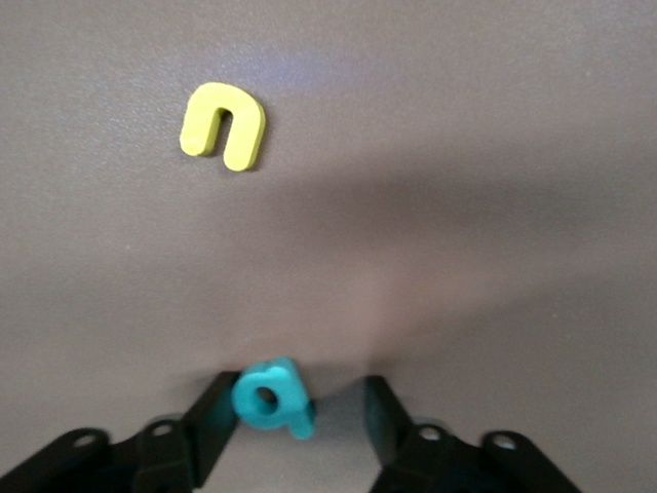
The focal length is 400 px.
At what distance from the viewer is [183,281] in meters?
0.144

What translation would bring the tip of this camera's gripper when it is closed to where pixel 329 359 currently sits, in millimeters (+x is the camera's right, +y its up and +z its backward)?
(10, 18, 15)

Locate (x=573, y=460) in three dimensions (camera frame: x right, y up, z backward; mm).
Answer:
(95, -83, -154)

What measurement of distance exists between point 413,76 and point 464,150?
0.029 m

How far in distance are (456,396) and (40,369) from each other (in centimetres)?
16.2

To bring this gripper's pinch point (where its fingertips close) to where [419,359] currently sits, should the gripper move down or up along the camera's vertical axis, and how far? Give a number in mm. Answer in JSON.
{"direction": "up", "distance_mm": 18}

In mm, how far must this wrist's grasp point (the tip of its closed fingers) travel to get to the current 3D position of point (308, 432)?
20

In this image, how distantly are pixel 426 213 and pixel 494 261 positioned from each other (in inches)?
1.16

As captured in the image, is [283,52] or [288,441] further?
[288,441]

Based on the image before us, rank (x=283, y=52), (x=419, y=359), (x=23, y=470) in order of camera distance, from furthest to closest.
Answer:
(x=419, y=359), (x=283, y=52), (x=23, y=470)

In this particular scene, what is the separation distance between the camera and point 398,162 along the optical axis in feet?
0.431

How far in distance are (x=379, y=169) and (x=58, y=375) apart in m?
0.147

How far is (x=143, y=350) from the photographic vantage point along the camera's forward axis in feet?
0.495

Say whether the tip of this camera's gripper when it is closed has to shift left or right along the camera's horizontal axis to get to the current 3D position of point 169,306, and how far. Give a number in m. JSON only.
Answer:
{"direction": "left", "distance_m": 0.049}

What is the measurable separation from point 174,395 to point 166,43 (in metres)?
0.127

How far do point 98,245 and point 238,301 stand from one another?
54mm

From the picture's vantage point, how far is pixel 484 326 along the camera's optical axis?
0.469ft

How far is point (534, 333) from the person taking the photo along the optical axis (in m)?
0.143

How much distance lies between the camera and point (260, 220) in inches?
5.42

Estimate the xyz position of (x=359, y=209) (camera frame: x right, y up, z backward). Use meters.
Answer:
(0.010, 0.013, -0.135)

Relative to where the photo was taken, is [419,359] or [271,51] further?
[419,359]

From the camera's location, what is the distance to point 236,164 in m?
0.127

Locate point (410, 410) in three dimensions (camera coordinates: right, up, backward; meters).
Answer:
(0.030, -0.062, -0.152)

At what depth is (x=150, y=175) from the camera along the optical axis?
0.136 meters

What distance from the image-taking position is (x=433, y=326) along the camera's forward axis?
0.144 meters

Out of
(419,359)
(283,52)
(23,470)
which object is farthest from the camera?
(419,359)
